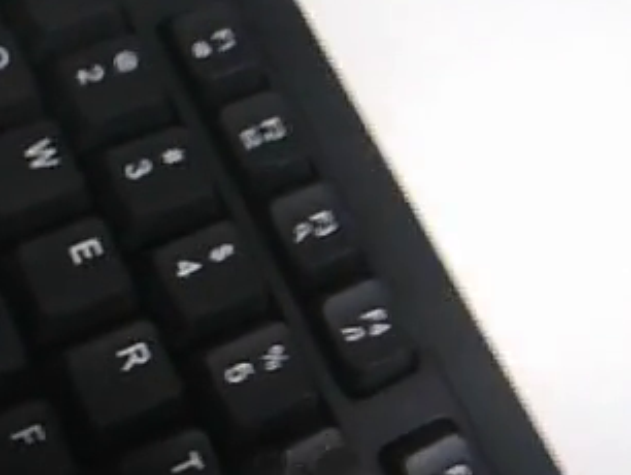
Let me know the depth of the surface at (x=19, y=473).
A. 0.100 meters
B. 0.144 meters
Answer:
B
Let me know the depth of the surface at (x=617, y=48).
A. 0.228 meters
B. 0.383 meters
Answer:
A
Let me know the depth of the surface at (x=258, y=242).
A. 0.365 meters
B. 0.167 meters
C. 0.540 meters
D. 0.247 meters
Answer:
B
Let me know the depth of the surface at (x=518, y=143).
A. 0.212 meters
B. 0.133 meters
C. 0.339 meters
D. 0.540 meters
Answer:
A
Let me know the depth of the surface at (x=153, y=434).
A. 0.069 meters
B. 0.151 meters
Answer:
B
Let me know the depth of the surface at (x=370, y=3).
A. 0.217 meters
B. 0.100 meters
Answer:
A
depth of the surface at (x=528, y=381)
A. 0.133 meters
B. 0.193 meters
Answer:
B
